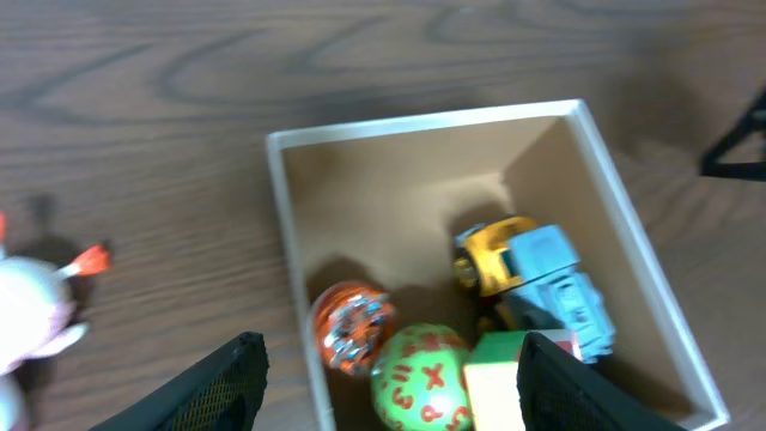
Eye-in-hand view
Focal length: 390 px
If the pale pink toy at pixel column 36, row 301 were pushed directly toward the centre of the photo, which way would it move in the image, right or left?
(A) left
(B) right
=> (B) right
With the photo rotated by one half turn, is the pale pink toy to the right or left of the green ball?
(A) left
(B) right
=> (B) right
